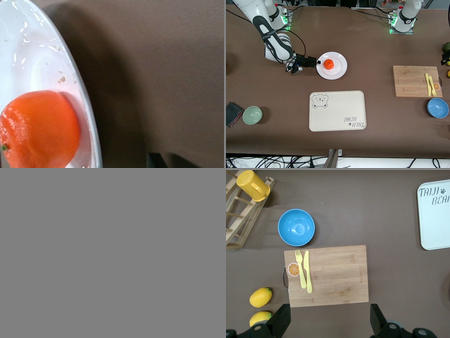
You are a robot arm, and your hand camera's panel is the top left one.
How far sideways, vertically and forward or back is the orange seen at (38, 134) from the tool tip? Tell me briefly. Roughly 1.2 inches to the left, 0.3 inches up and 0.9 inches forward.
